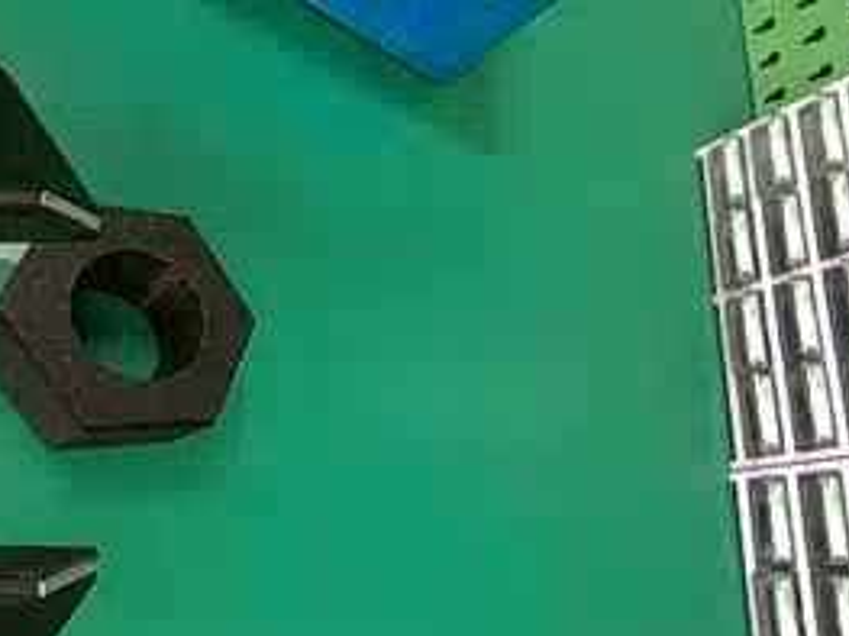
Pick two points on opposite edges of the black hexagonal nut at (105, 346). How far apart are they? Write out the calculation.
True size ≈ 9.0 cm
Edge pixels: (15, 405), (220, 271)
Size in the image = √((220 - 15)² + (405 - 271)²) = 245 px
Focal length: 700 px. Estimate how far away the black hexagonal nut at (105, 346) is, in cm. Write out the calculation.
Depth = focal length × true size / size in the image = 700 × 9.0 / 245 = 25.7 cm
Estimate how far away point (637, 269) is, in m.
0.590
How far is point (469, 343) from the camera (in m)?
0.441
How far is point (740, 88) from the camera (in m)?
0.816
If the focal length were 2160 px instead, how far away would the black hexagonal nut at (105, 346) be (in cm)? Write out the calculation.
Depth = focal length × true size / size in the image = 2160 × 9.0 / 245 = 79.3 cm
